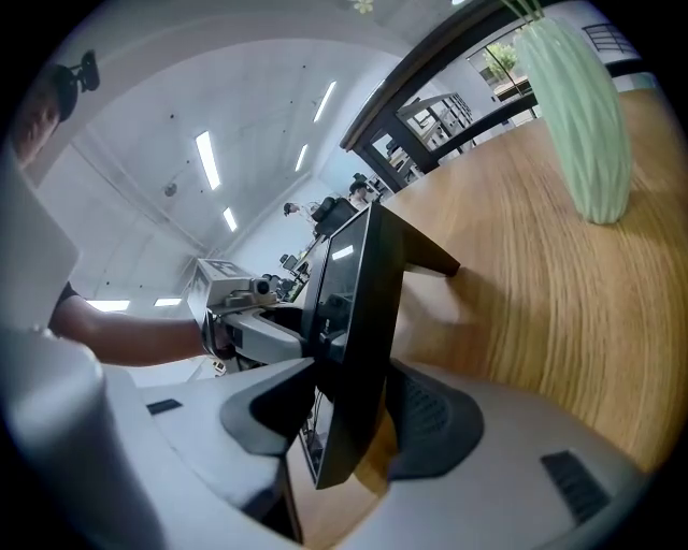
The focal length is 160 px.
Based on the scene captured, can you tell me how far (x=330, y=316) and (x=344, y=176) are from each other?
5.772 m

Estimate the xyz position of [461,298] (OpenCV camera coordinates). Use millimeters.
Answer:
(93, 16, 115)

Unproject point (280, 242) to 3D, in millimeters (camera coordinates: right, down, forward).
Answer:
(-2119, -1150, 4886)

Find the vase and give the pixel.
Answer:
[586,119]

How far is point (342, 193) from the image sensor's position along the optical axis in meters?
5.323

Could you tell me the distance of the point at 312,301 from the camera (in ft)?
0.420

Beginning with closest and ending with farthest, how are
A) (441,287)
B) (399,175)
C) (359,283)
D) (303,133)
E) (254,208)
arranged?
(359,283) < (441,287) < (399,175) < (303,133) < (254,208)

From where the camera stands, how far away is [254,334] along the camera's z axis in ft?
0.406

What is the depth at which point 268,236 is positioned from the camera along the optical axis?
4773 millimetres

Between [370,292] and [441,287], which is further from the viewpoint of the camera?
[441,287]

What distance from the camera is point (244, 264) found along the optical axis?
4.453 m

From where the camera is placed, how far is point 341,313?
0.307 ft

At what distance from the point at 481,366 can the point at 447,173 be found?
0.359 m

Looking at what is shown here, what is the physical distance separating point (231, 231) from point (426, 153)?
562.8 centimetres

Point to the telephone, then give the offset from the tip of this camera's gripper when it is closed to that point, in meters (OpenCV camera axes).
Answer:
(360, 302), offset (0.014, -0.040, -0.022)

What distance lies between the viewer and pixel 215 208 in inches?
124.54

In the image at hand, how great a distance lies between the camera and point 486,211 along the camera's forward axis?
0.456 ft

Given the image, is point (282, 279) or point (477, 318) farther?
point (282, 279)

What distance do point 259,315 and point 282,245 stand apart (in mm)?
5228
